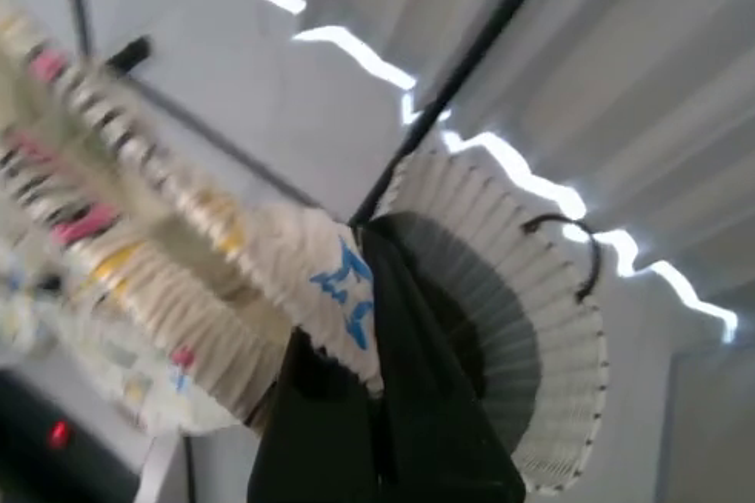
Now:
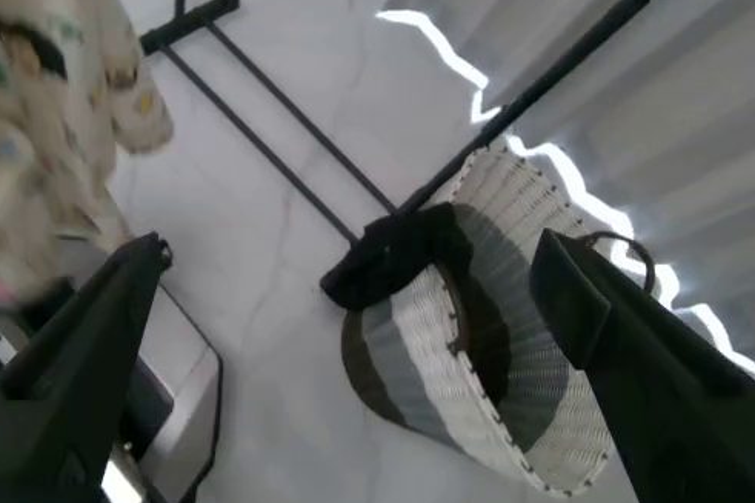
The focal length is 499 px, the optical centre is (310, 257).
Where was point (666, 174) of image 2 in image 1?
[599, 143]
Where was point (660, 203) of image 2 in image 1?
[599, 173]
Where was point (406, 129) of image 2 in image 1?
[342, 144]
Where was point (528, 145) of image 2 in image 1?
[464, 137]
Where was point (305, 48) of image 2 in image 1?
[226, 82]
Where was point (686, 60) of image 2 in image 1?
[593, 33]
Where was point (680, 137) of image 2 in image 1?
[604, 106]
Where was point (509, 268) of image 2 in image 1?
[465, 264]
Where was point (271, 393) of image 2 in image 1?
[250, 438]
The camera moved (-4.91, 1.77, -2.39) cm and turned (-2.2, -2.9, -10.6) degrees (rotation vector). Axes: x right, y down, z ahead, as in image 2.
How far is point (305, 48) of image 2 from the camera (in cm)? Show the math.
In image 1: (226, 82)
Lens distortion: small
Corrected for the turn = (226, 82) rotated by (2.2, 2.9, 10.6) degrees = (286, 51)
Shift in x = 286 - 305 = -19 px
Pixels from centre = 286 - 310 = -24 px
Depth = (focal length * move right - pixels from centre * move ahead) / shift = (499 * (-4.91) - (-24) * (-2.39)) / (-19) = (-2450.09 - 57.36) / (-19) = -2507.45 / (-19) = 132.0 cm
